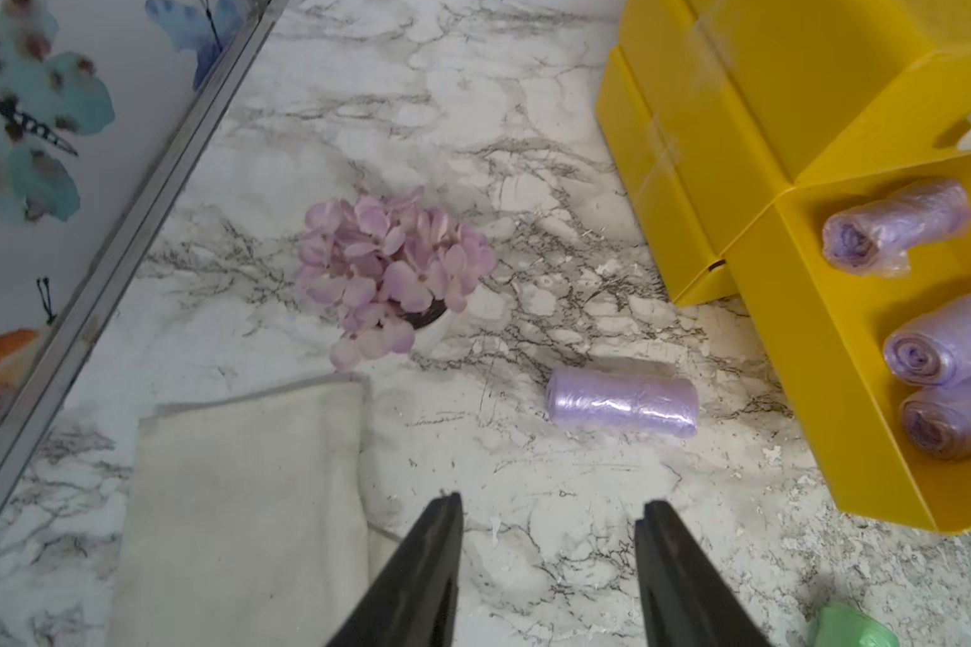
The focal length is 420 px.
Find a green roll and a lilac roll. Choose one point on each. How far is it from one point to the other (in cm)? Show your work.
Green roll: at (838, 622), depth ~ 25.5 cm
Lilac roll: at (590, 398), depth ~ 27.7 cm
Difference in the image plane ~ 19.0 cm
Depth difference = 27.7 - 25.5 = 2.2 cm
Straight-line distance = sqrt(difference in the image plane**2 + depth difference**2) = sqrt(19.0**2 + 2.2**2) = 19.1 cm
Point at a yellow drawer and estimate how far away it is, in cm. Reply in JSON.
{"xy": [826, 317], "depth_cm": 21.3}
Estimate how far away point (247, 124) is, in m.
0.366
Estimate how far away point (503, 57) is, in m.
0.446
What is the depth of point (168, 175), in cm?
35.2
